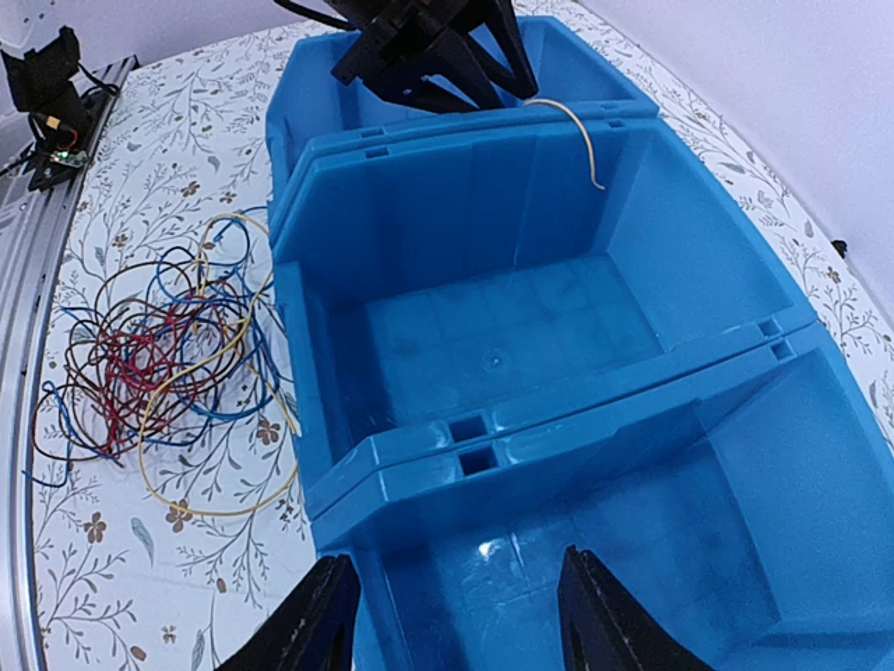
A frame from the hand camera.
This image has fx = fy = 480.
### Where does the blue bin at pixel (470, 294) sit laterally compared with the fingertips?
0.5 inches to the right

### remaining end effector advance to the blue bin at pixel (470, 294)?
8.9 inches

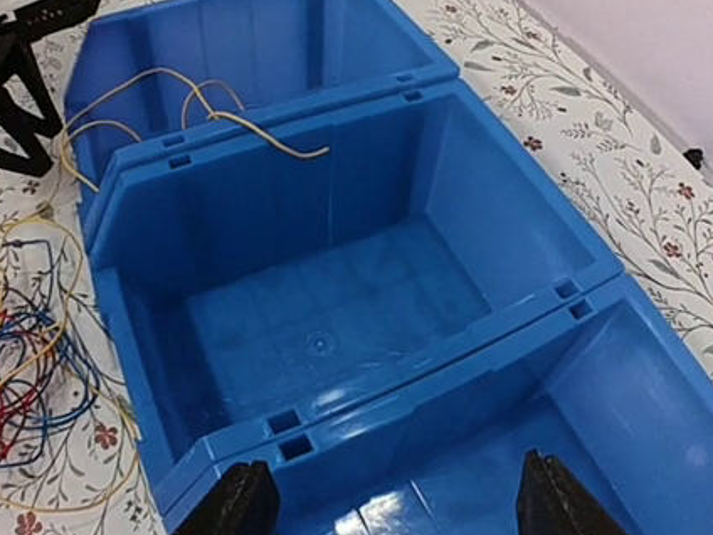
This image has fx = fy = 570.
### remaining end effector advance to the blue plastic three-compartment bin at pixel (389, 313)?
8.9 inches

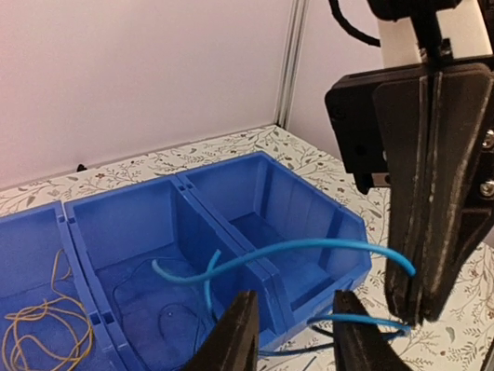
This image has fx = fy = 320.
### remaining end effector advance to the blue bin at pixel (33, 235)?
5.2 inches

